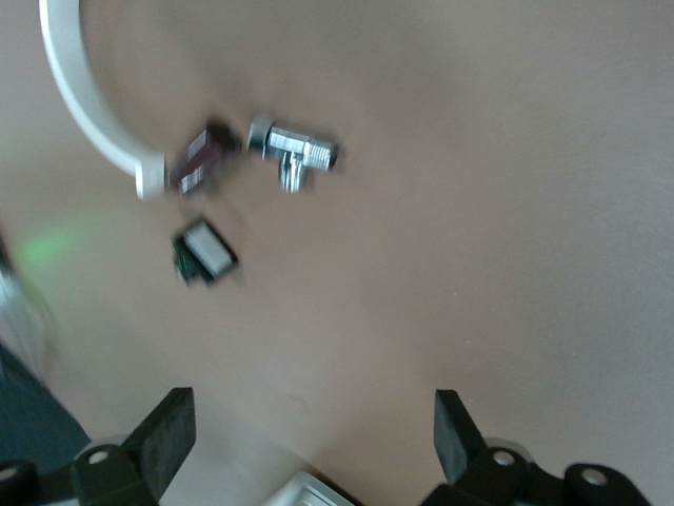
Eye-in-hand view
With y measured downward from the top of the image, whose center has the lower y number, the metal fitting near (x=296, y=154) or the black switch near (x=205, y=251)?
The metal fitting.

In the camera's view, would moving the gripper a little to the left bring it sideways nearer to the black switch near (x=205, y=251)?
Yes.

